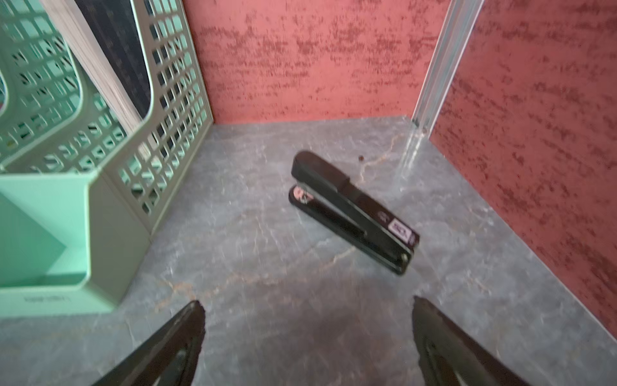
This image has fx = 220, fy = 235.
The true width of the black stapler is 5.2 cm.
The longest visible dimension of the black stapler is 14.1 cm.
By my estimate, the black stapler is 21.4 cm from the camera.
